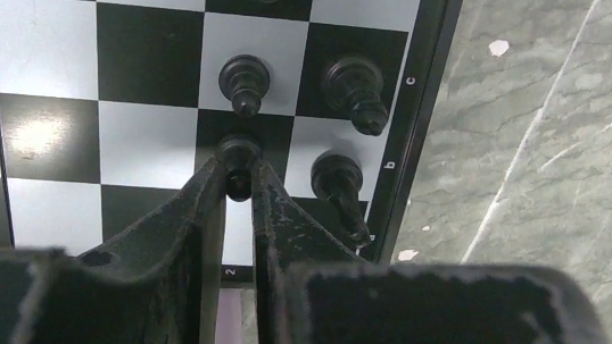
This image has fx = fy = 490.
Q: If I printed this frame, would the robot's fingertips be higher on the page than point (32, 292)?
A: Yes.
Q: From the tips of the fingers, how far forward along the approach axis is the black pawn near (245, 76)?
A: 0.8 inches.
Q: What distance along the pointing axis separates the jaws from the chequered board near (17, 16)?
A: 1.2 inches.
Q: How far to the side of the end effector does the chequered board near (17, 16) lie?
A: 2.6 inches left.
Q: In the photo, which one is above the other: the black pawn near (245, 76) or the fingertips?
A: The black pawn near (245, 76).
